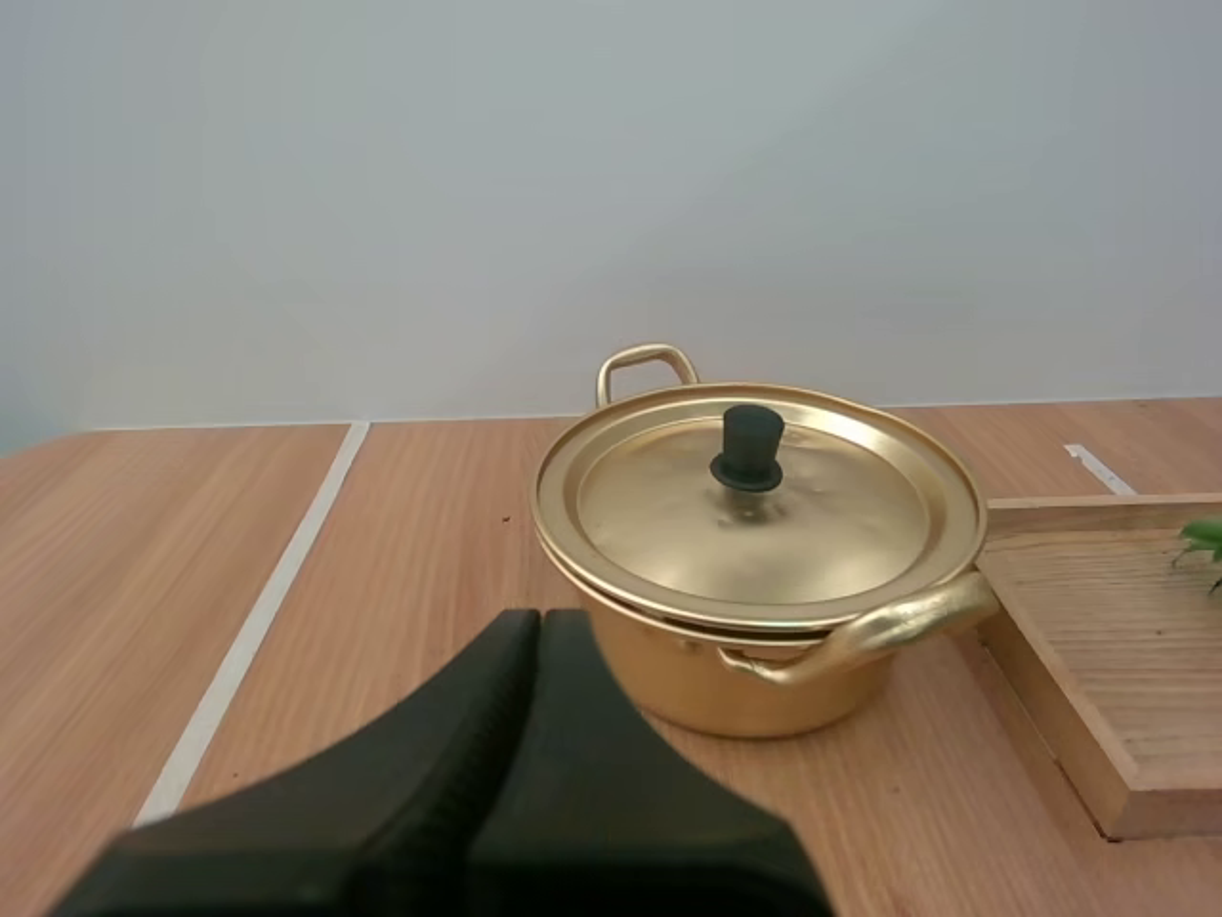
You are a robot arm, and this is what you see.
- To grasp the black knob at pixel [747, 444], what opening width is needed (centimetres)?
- 2.1 centimetres
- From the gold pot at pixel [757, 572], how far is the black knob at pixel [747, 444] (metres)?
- 0.052 metres
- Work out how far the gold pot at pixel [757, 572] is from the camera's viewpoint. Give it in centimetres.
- 24.6 centimetres
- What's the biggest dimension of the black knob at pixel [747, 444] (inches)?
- 1.3 inches
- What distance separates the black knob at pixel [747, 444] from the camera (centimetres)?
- 27.4 centimetres
